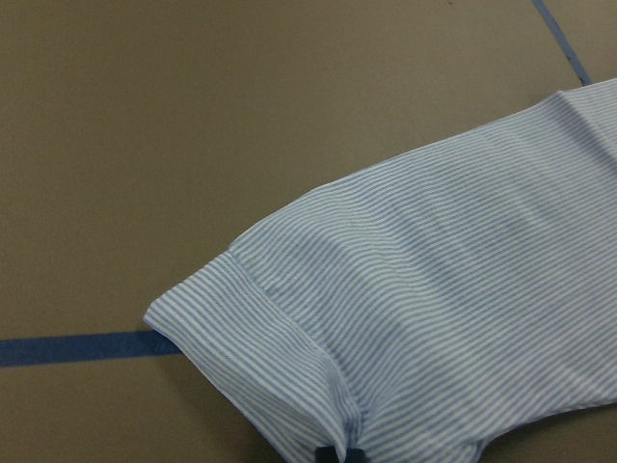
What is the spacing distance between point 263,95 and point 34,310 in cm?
15.1

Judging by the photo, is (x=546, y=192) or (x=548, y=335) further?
(x=546, y=192)

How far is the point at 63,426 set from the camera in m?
0.150

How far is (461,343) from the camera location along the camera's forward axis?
18.9 cm

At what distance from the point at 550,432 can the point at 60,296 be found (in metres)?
0.204

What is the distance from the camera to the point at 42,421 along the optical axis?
0.150 meters

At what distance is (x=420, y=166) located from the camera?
241mm

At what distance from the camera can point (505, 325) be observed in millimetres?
203

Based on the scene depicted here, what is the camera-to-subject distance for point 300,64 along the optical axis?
0.861ft

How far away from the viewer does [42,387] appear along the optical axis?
155 mm

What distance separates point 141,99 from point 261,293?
12.0 centimetres

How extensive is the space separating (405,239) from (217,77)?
133mm

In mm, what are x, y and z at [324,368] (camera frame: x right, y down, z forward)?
(6, 51, 171)

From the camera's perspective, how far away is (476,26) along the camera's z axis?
32.1 cm

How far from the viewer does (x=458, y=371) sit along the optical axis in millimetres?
180

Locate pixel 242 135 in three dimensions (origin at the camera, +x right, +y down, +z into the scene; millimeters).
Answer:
(-34, -50, 227)

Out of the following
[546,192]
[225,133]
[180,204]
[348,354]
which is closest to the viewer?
[348,354]

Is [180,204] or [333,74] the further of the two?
[333,74]

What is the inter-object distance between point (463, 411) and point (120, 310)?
0.138 meters

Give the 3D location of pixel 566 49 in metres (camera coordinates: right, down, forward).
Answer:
(0.191, -0.137, 0.331)

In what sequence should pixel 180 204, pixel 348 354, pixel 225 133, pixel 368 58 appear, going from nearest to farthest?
pixel 348 354 < pixel 180 204 < pixel 225 133 < pixel 368 58

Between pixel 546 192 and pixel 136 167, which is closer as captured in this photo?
pixel 136 167

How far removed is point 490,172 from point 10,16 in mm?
271
